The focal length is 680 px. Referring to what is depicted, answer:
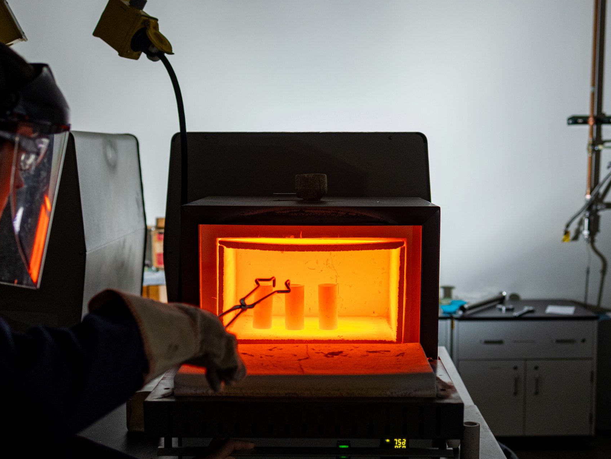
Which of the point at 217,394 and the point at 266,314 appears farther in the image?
the point at 266,314

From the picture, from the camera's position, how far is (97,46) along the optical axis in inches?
138

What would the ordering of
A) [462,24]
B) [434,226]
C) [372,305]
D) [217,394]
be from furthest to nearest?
[462,24]
[372,305]
[434,226]
[217,394]

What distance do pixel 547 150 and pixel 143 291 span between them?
7.17 ft

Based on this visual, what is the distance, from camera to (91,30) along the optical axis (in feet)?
11.5

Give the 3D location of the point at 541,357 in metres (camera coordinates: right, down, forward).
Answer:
(1.12, 0.61, 3.16)

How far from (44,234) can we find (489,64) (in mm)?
2906

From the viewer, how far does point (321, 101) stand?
11.5 feet

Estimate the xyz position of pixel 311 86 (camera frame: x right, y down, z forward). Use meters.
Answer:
(0.03, -0.74, 3.51)

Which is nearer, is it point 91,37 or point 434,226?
point 434,226

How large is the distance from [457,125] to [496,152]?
0.81 feet

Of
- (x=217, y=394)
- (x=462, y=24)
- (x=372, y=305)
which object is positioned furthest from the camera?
(x=462, y=24)

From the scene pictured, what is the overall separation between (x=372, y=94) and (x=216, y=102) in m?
0.80

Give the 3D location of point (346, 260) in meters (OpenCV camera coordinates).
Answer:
(0.09, 0.06, 1.41)

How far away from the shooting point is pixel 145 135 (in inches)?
140

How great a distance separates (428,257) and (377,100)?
2.39 meters

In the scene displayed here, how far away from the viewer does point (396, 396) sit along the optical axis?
1.02 meters

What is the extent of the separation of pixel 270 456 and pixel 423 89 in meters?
2.73

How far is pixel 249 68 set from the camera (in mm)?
3506

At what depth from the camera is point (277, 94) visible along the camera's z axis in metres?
3.52

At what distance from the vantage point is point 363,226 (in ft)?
3.99

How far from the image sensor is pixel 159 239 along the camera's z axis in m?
3.27

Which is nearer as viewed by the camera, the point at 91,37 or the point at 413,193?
the point at 413,193
